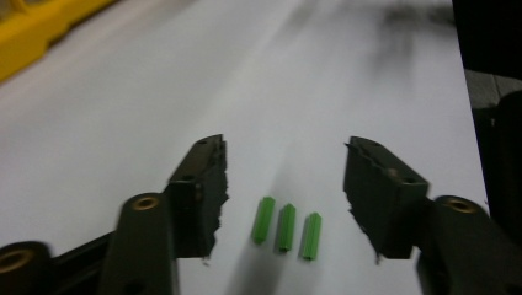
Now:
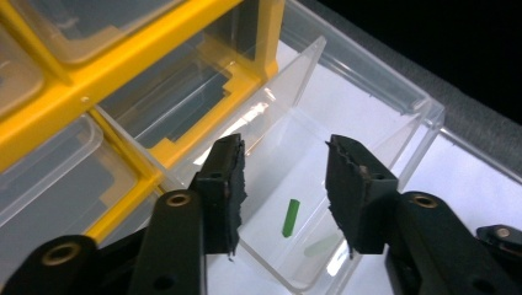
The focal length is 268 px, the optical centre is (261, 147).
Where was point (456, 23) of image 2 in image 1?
out of view
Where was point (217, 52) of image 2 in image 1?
out of view
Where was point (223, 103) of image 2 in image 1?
out of view
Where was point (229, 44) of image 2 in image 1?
out of view
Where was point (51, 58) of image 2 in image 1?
out of view
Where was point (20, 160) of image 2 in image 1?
out of view
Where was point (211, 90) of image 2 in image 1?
out of view
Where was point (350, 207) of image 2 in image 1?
on the gripper
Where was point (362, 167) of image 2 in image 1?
on the gripper
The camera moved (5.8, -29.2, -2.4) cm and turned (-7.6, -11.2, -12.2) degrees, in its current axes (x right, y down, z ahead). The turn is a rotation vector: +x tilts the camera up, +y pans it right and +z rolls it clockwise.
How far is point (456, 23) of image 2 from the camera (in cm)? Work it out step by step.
In image 1: out of view, so can't triangulate
Depth ≈ 91.6 cm
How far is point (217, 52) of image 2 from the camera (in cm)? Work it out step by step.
In image 1: out of view, so can't triangulate
Depth ≈ 21.7 cm
